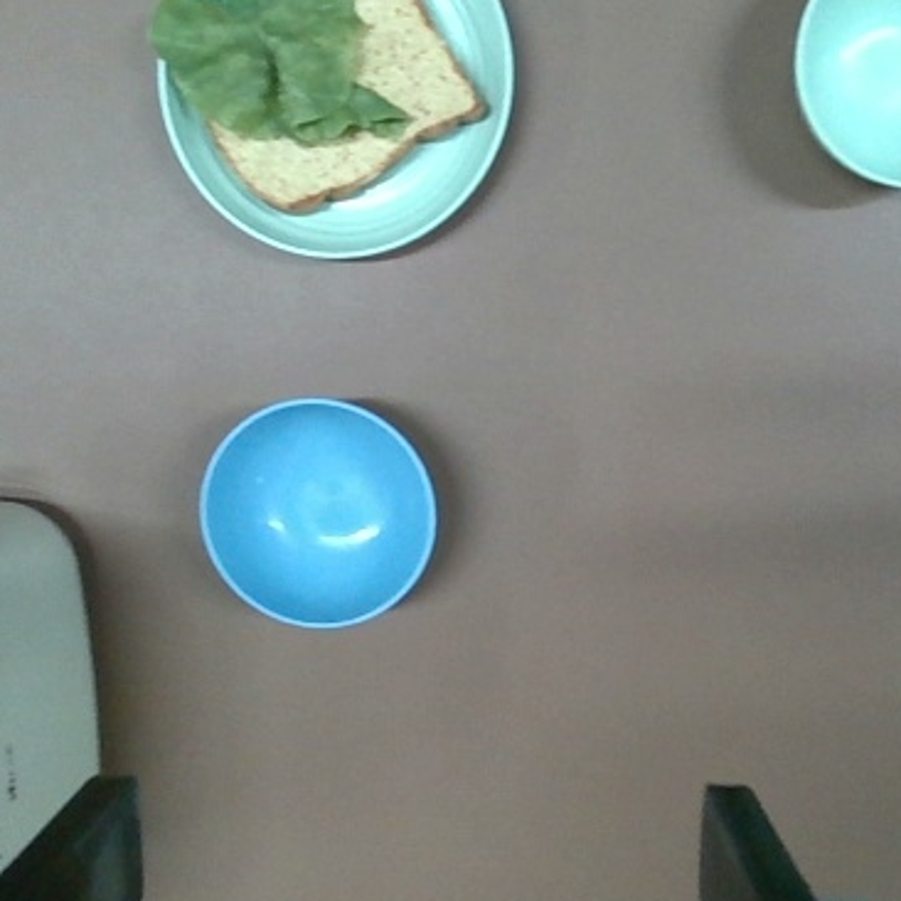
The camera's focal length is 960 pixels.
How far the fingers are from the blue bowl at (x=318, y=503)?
43.4 cm.

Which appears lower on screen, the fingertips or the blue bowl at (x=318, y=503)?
The fingertips.

